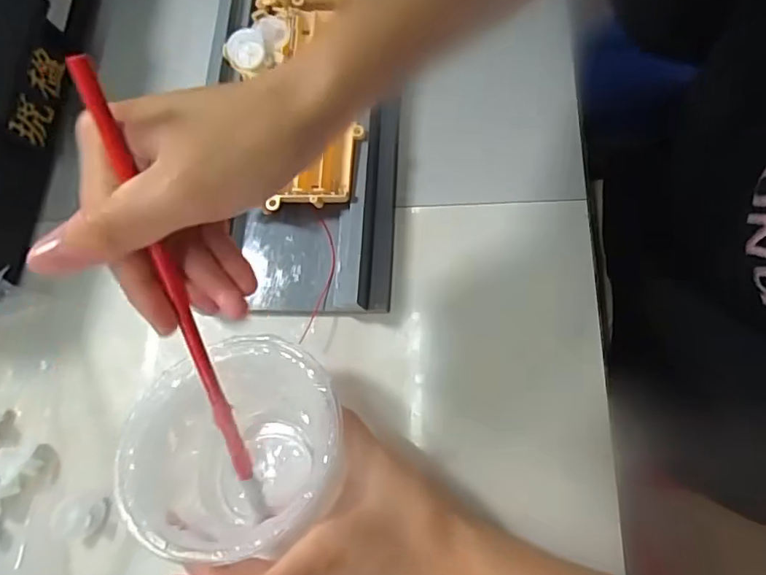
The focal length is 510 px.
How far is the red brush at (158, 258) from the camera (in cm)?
23.0
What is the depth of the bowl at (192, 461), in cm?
29.2
